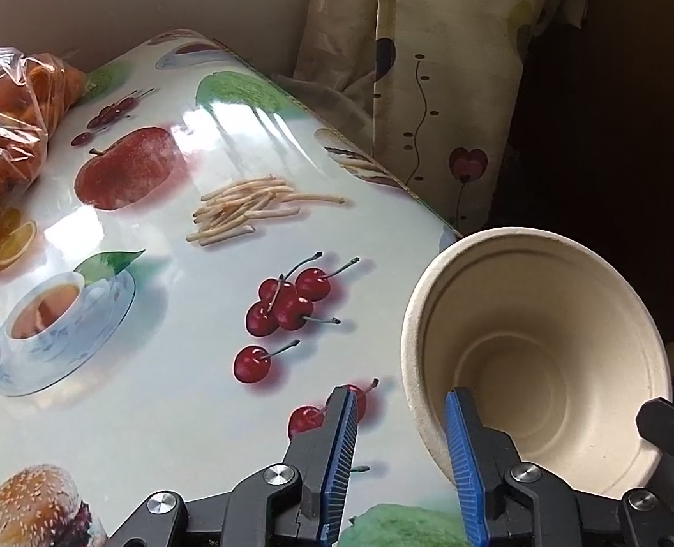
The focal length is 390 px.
Do you think the surface at (468, 25) or the surface at (314, 536) is closer to the camera? Answer: Going with the surface at (314, 536).
What's the distance between the surface at (210, 210) and the surface at (468, 25)? A rough figure will do. Answer: Somewhere around 28 cm.
How far off is the surface at (360, 291) from whoever took this picture? A rough figure will do. Answer: 20 cm, roughly.
Quick one: the surface at (273, 315) or the surface at (210, 210), which is farther out from the camera? Answer: The more distant is the surface at (210, 210).
From this vantage point, how far off is the surface at (341, 113)? A rough figure will do. Answer: That's 52 cm.
